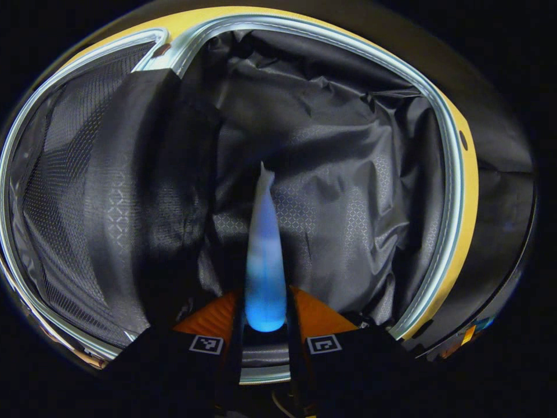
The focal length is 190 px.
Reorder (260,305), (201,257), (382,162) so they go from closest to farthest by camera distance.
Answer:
(260,305), (201,257), (382,162)

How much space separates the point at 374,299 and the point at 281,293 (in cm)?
12.7

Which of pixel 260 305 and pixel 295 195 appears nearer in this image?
pixel 260 305

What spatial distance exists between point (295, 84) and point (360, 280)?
0.705ft

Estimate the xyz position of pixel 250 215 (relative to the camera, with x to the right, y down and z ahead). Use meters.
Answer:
(-0.020, 0.005, 0.128)

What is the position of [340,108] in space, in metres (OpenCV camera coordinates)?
(0.059, -0.105, 0.139)

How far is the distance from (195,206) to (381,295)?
203mm

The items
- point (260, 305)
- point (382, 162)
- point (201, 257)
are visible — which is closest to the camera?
point (260, 305)

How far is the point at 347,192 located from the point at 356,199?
0.01m

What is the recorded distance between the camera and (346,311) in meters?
0.15

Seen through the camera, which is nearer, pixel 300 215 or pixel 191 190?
pixel 191 190

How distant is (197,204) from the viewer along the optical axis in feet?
0.36

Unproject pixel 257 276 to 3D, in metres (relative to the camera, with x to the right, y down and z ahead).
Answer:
(-0.012, 0.046, 0.104)

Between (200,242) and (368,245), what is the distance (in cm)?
14.1

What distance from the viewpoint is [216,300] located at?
0.11 meters

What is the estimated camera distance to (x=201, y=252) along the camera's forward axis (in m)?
0.12

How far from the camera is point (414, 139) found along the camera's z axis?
0.13 m

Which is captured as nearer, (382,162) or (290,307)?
(290,307)

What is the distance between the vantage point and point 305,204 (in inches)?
5.45

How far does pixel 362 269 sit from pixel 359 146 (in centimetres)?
12.8

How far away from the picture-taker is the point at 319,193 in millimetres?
140

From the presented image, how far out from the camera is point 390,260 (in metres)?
0.16

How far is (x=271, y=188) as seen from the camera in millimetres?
130
